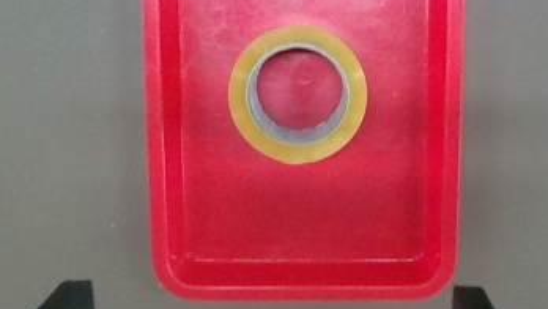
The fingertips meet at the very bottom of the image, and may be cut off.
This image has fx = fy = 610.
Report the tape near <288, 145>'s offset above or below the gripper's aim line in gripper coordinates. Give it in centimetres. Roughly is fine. down: 3
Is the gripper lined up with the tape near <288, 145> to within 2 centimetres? No
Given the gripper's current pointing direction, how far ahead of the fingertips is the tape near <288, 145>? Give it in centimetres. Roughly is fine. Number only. 33
